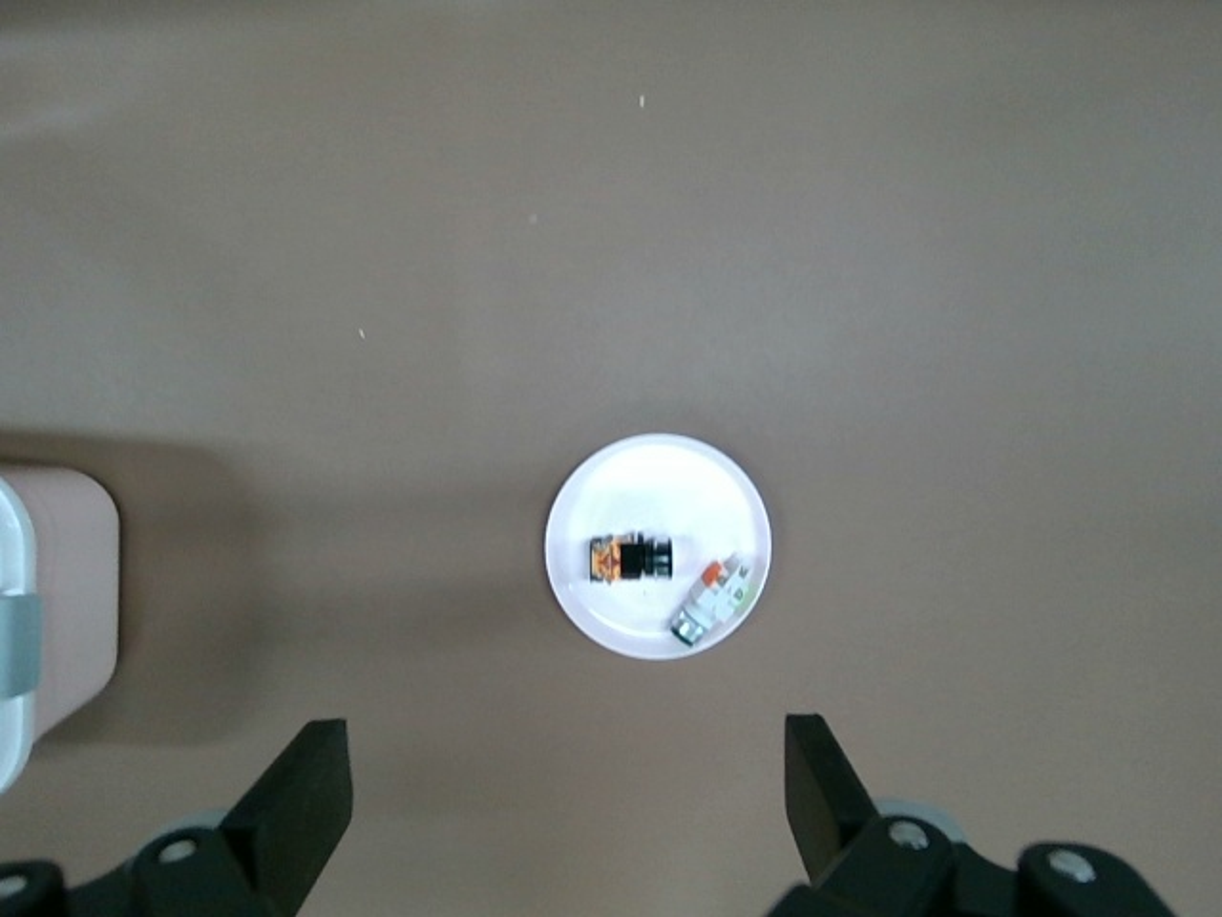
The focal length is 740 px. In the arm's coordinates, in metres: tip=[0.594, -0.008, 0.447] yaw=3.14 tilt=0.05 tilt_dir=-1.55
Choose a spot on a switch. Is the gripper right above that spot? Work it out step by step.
Switch: at (631, 560)
Going straight down, the gripper lands at: (598, 499)
Error right in the image ≈ 0.026 m
Error up in the image ≈ -0.047 m
Image right, in the arm's axes = (cos(yaw), sin(yaw)) = (cos(3.14), sin(3.14)) = (-1.000, 0.002)
Image up, in the arm's axes = (-sin(yaw), cos(yaw)) = (-0.002, -1.000)
Move = error right × image right + error up × image up = 0.026 × (-1.000, 0.002) + (-0.047) × (-0.002, -1.000) = (-0.026, 0.047) m
Target = tip + move = (0.594, -0.008) + (-0.026, 0.047) = (0.568, 0.039) m
Length of the move = √((-0.026)² + 0.047²) = 0.054 m
Lined up (within 0.02 m)? 0.054 ≥ 0.02, so no
